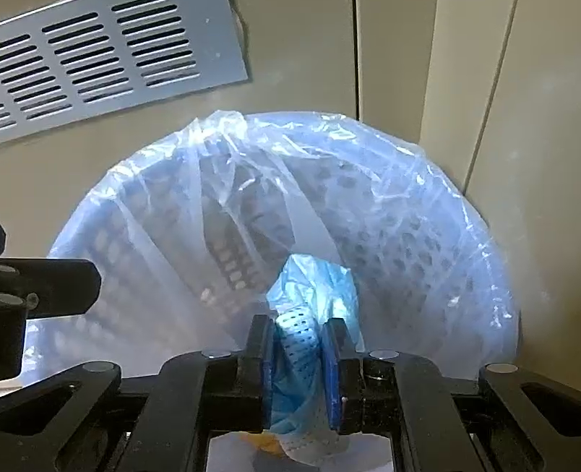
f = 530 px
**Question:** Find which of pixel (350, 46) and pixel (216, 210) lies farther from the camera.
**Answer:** pixel (216, 210)

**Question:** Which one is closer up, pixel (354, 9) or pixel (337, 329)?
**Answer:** pixel (337, 329)

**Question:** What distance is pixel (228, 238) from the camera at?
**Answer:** 34.7 cm

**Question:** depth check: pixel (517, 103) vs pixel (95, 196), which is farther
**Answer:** pixel (95, 196)

